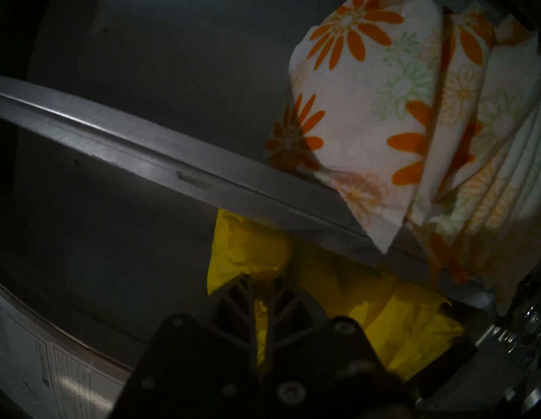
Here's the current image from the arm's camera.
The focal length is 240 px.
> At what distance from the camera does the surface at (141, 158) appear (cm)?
9.9 cm.
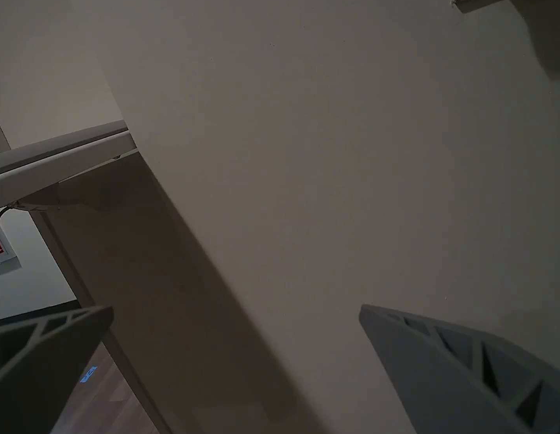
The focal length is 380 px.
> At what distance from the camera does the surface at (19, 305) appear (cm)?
311.5 cm.
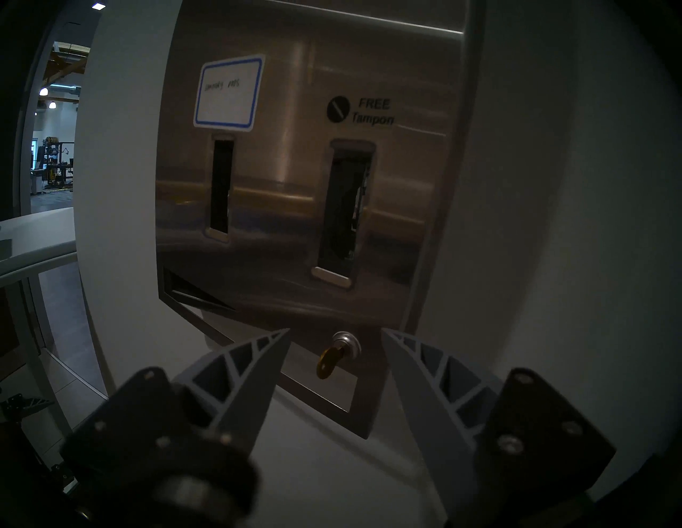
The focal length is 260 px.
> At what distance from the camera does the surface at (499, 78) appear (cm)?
22.2 cm.
